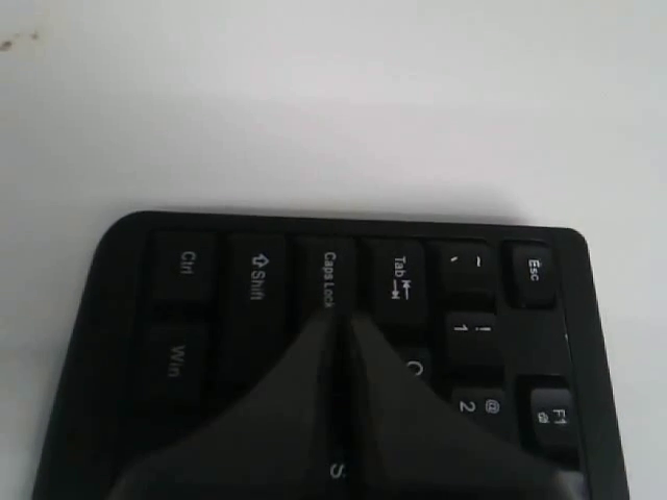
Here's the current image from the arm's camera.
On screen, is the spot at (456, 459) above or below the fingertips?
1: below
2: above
1

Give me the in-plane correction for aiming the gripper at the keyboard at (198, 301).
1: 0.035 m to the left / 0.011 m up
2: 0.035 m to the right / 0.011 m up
1

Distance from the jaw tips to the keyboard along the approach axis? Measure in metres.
0.015 m.

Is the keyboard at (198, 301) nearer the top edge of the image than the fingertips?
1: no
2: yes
2

